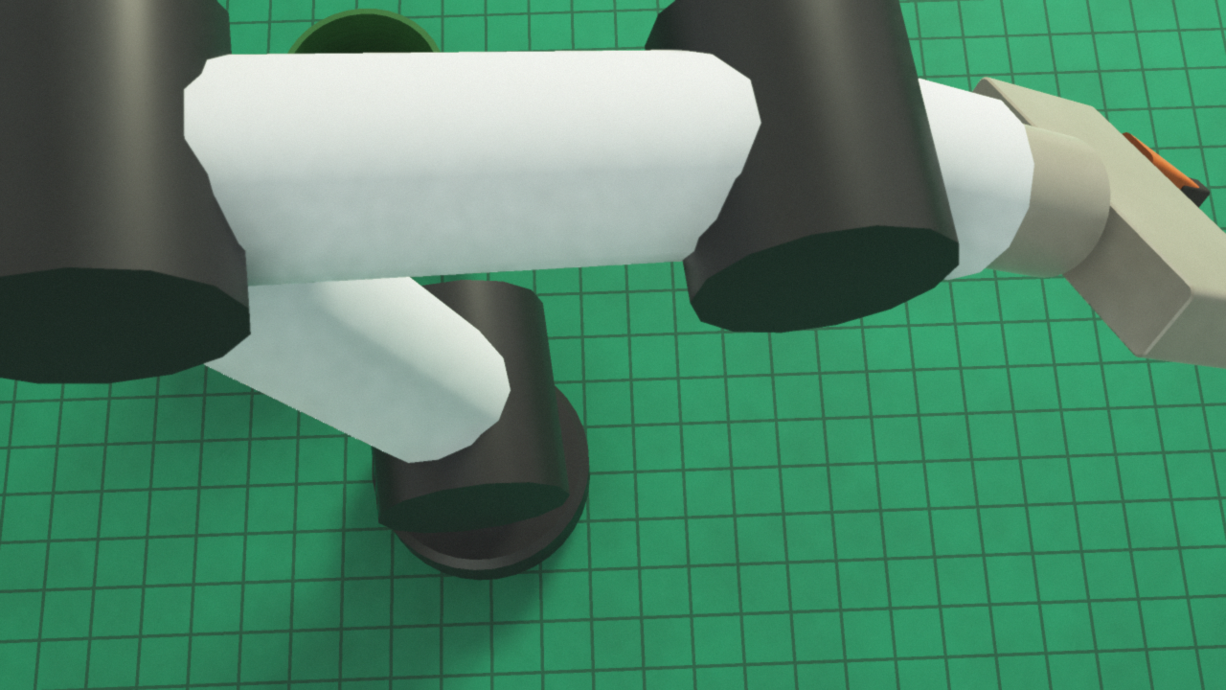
Question: Need depth of the point at column 156, row 481 from the camera. Measure in mm. Roughly is fine. Reply in plain English.
Answer: Estimated at 716 mm.

Question: Which is closer to where the photo was taken from, the point at column 523, row 494 or the point at column 1158, row 413? Reply in plain English.
Answer: The point at column 523, row 494 sits closer.

Question: what depth is the point at column 99, row 521 at
Measure in mm. Roughly is fine. Reply in plain English.
Answer: Roughly 710 mm.

